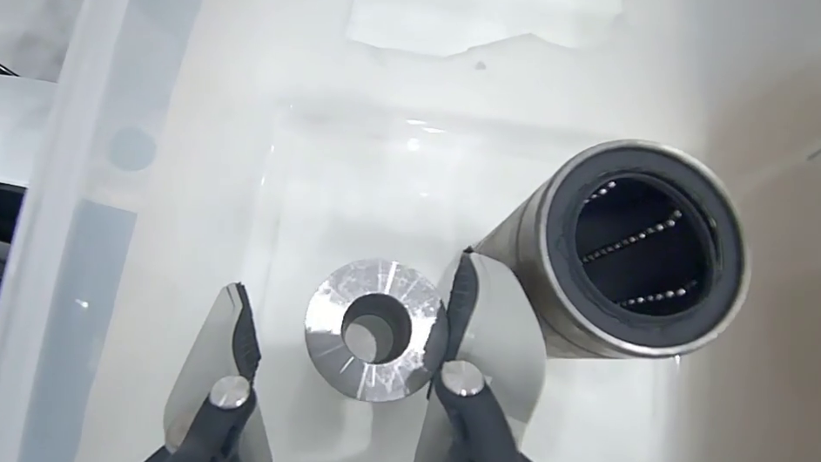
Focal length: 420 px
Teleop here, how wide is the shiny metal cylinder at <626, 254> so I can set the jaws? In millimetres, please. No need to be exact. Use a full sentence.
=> The physical width of the shiny metal cylinder at <626, 254> comes out to 53 mm.
